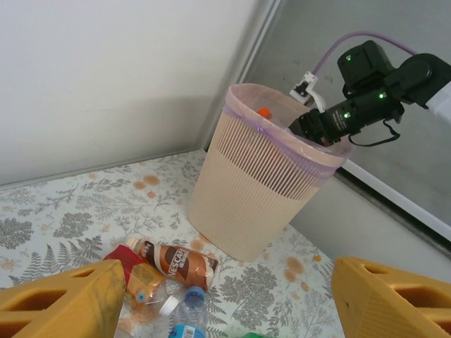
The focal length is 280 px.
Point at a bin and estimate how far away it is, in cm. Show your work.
Position in the image: (262, 172)
Opposite edges: (213, 138), (301, 208)
Size in pixels = √((301 − 213)² + (208 − 138)²) = 112 px
Physical size ≈ 20.7 cm
Depth = focal length × physical size / size in pixels = 280 × 20.7 / 112 = 51.8 cm
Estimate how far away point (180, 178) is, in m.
0.740
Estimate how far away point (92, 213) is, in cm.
53.5
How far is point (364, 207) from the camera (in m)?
0.768
